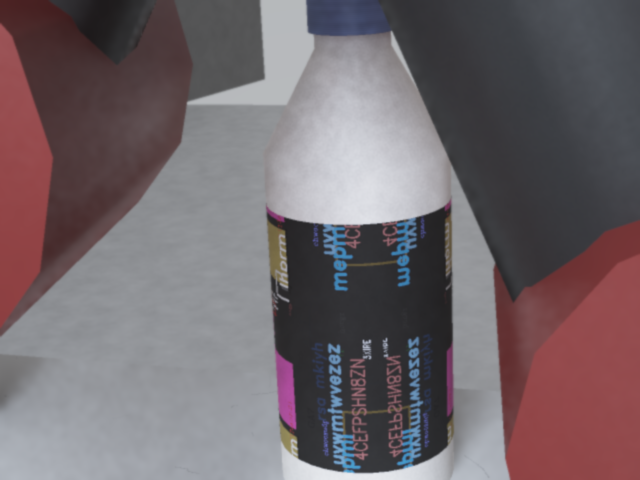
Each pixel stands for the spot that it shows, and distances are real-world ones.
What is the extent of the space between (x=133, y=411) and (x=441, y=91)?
0.291 metres

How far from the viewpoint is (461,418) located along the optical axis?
45.6cm

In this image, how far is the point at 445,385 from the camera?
39.4 centimetres

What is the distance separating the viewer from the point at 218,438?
44.9 cm

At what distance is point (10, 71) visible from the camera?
19.7 cm

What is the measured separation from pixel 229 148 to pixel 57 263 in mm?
3893

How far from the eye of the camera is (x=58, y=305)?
2.592 metres

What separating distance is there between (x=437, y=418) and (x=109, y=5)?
21.5 cm

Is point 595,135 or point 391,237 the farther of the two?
point 391,237

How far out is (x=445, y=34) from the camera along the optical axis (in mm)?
214

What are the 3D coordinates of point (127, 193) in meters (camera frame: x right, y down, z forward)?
(-0.046, -0.011, 0.265)

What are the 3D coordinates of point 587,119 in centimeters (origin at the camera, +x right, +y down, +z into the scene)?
(4.9, -2.2, 20.6)

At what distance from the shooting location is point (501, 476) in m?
0.410

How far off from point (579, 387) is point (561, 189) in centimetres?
3.8

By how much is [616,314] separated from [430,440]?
0.664 ft

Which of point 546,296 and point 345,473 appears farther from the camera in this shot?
point 345,473

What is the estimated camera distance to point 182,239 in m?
3.043

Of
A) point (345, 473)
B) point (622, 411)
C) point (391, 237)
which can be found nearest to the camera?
point (622, 411)

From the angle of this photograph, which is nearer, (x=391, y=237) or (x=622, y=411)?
(x=622, y=411)

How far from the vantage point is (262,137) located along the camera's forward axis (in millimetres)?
4252

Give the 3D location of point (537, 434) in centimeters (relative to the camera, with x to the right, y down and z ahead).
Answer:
(4.1, 3.6, 20.8)

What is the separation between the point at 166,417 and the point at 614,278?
0.304m

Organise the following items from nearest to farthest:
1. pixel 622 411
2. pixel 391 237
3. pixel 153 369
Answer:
pixel 622 411 → pixel 391 237 → pixel 153 369
